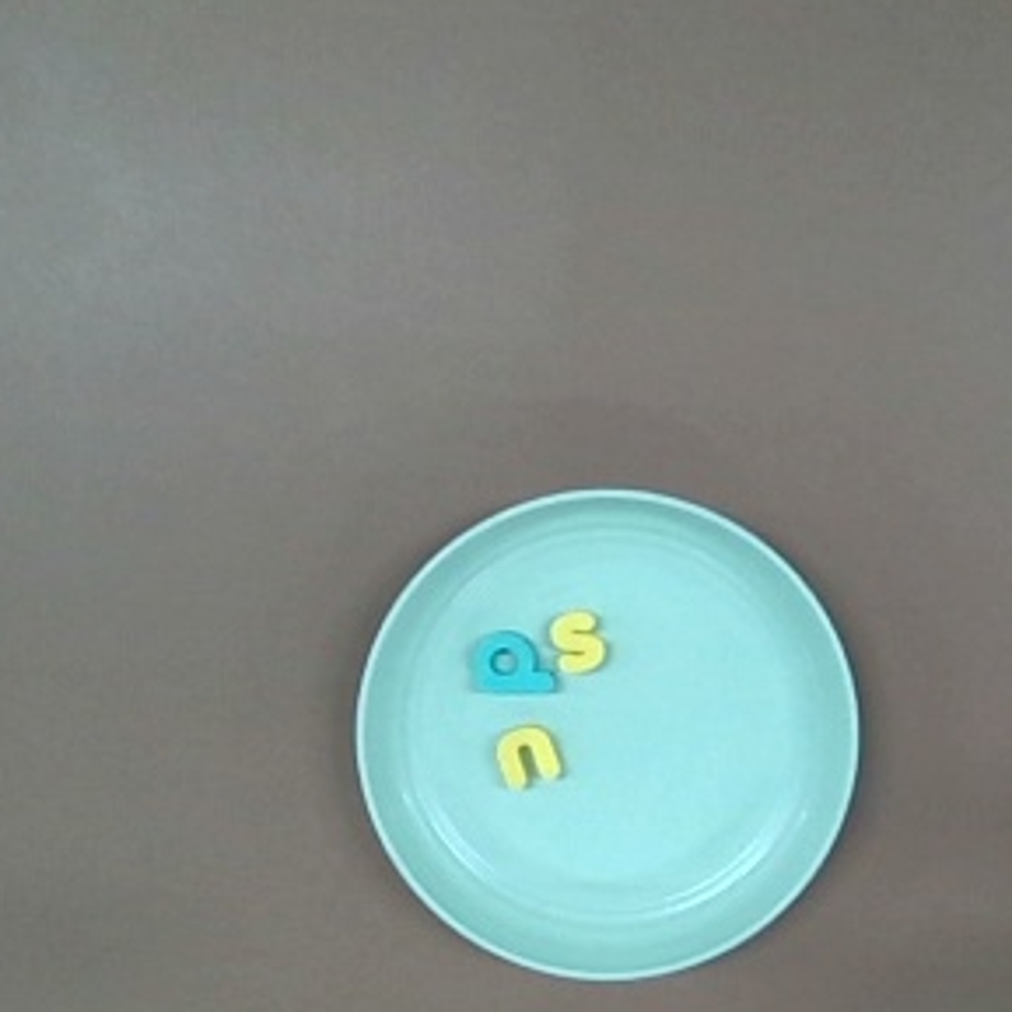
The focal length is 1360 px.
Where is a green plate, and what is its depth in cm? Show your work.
Position in the image: (698, 863)
Edges: (355, 735), (859, 735)
Span in pixels = 859 - 355 = 504 px
True span ≈ 20.0 cm
Depth = focal length · true span / span in pixels = 1360 · 20.0 / 504 = 54.0 cm
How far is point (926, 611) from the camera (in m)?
0.554
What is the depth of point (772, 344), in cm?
53.5
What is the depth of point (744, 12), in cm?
51.3
